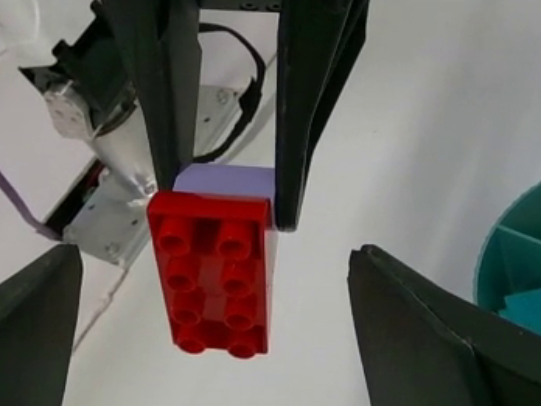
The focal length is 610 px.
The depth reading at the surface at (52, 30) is 410 mm.
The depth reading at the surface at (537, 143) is 430 mm.
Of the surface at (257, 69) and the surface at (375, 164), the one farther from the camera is the surface at (257, 69).
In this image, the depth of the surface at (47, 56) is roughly 415 mm.
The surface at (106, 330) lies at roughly 473 mm from the camera.
